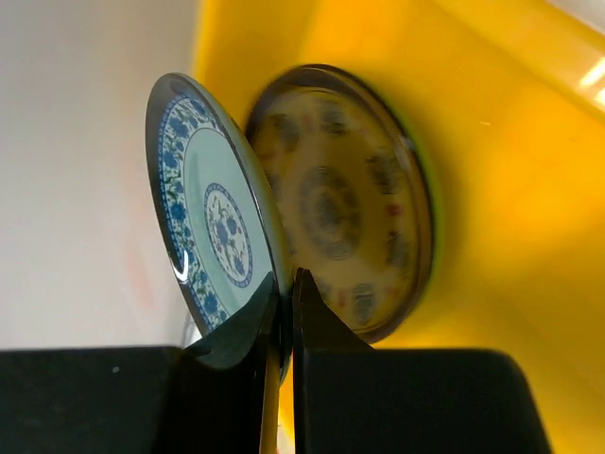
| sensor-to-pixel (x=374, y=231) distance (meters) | 0.179 |
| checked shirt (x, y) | can't see any checked shirt |
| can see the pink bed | no |
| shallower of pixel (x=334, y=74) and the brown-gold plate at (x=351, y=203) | pixel (x=334, y=74) |
